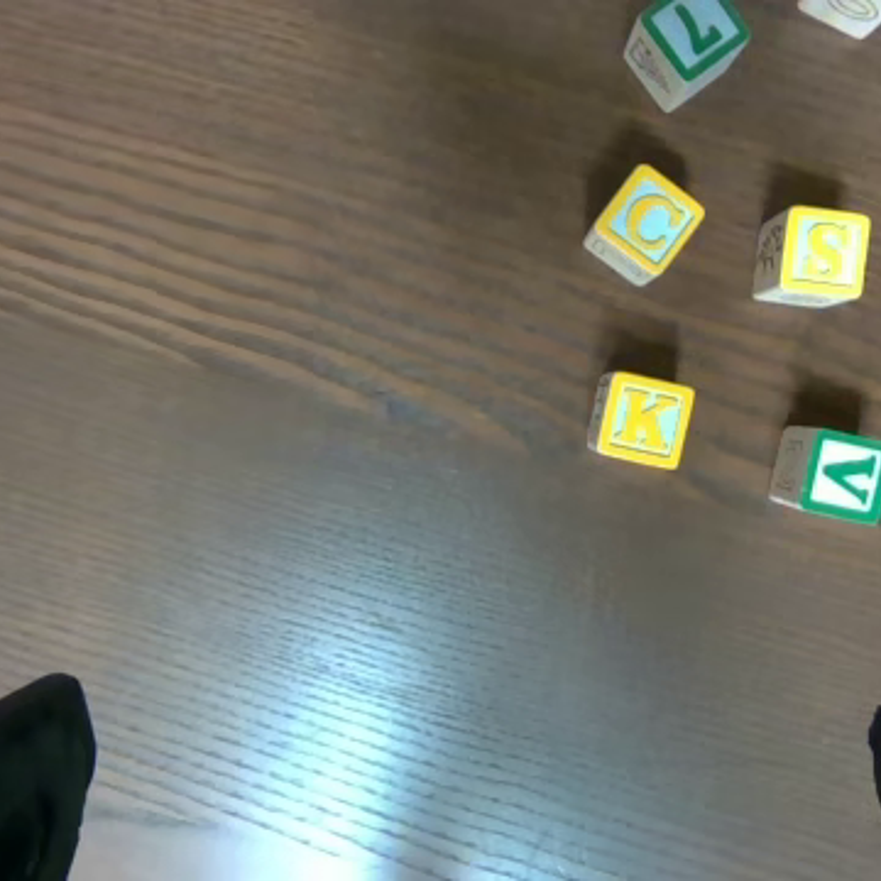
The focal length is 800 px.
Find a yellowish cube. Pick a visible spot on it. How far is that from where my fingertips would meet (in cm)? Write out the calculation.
Where the fingertips would meet: pixel (468, 723), depth ≈ 9.5 cm
Yellowish cube: pixel (642, 417), depth ≈ 28.5 cm
Forward = object depth - fingertip depth = 28.5 - 9.5 = 19.0 cm
Right of the fingertips ≈ 6.0 cm
Down from the fingertips ≈ -4.3 cm
Total distance = sqrt(forward^2 + right^2 + down^2) = sqrt(19.0^2 + 6.0^2 + (-4.3)^2) = 20.4 cm
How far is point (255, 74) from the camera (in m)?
0.310
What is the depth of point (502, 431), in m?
0.316
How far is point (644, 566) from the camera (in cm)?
31.9
